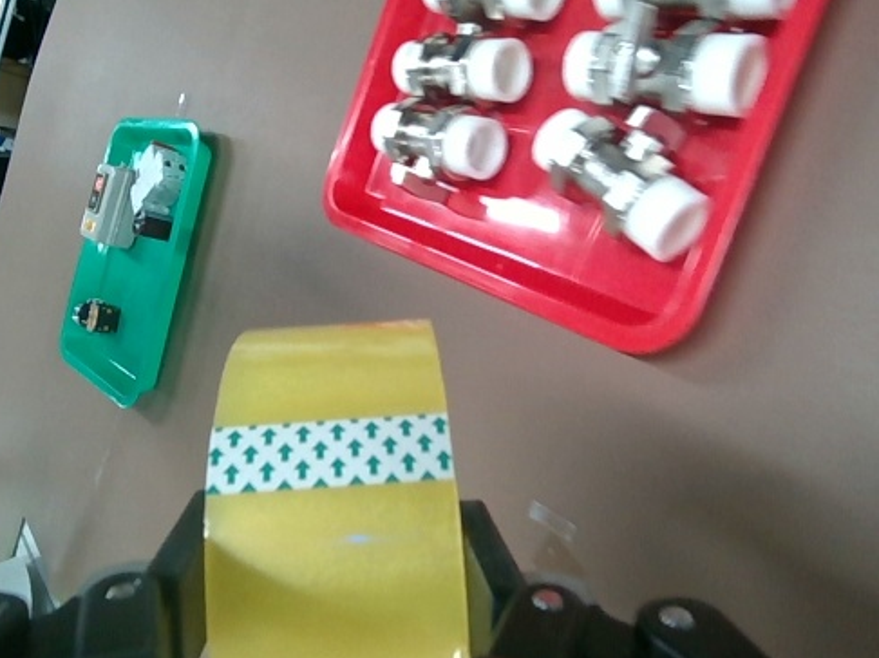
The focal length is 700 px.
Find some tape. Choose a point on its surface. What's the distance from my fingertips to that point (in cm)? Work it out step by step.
Where the fingertips would meet: at (347, 532), depth ≈ 16.4 cm
Tape: at (335, 564), depth ≈ 14.2 cm
Ahead = object depth − fingertip depth = 14.2 − 16.4 = -2.2 cm
Right of the fingertips ≈ -0.1 cm
Down from the fingertips ≈ -0.1 cm
Distance = √(ahead² + right² + down²) = √((-2.2)² + (-0.1)² + (-0.1)²) = 2.2 cm
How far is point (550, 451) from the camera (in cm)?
42.6
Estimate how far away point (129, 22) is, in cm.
105.9
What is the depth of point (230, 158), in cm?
76.6
